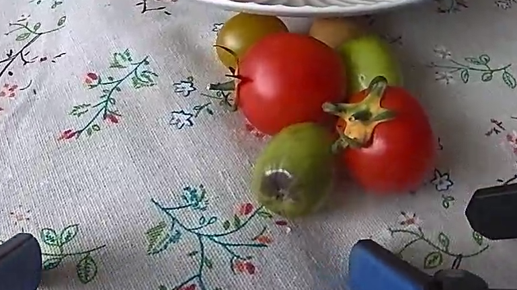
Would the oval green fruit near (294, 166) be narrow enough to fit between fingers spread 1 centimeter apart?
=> no
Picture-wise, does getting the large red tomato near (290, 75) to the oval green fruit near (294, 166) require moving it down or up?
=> down
